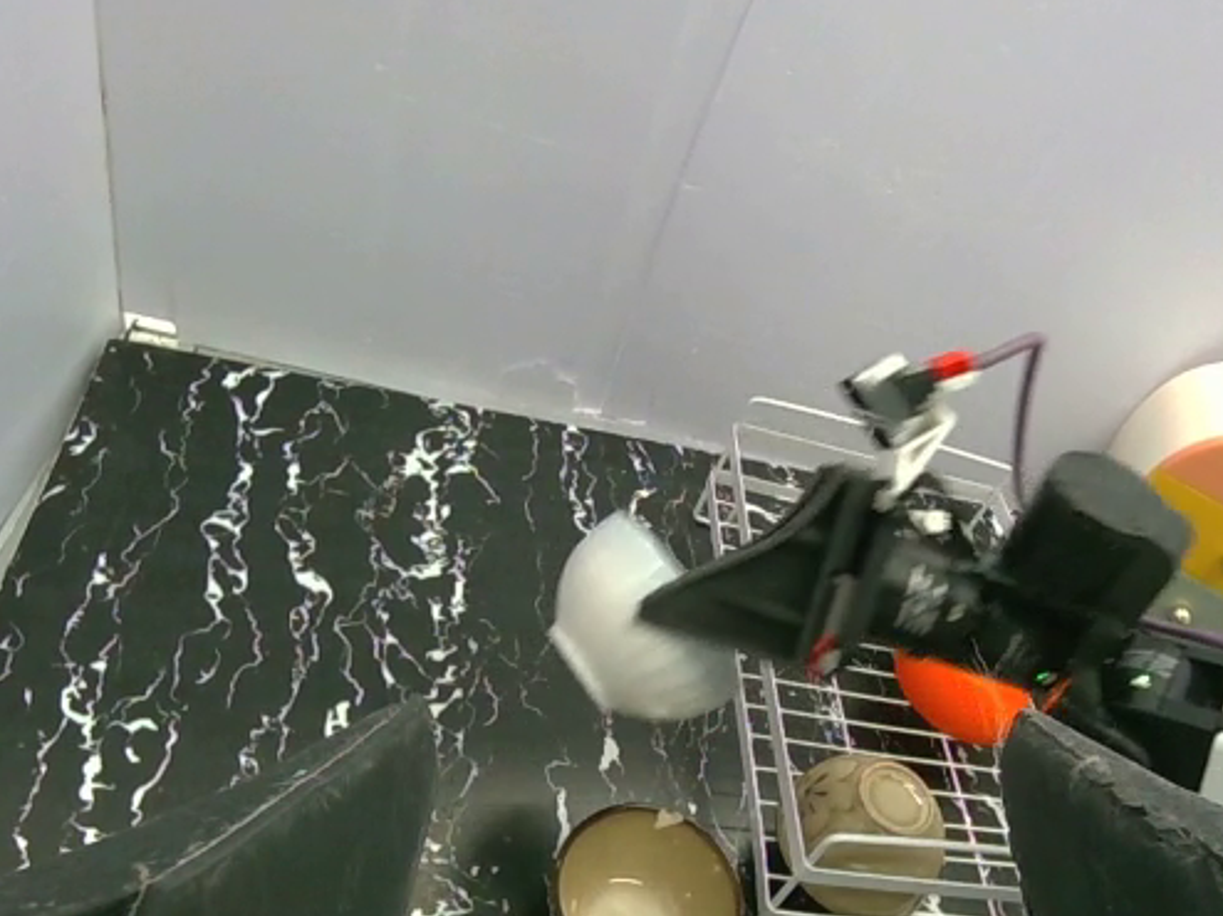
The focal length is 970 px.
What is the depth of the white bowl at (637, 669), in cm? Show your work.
Physical size ≈ 10.3 cm
Edges: (581, 541), (683, 720)
Size in the image = sqrt((683 - 581)^2 + (720 - 541)^2) = 206 px
Distance from the camera = focal length * physical size / size in the image = 970 * 10.3 / 206 = 48.5 cm
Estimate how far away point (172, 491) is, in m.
0.68
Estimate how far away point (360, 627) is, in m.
0.67
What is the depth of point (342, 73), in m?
0.68
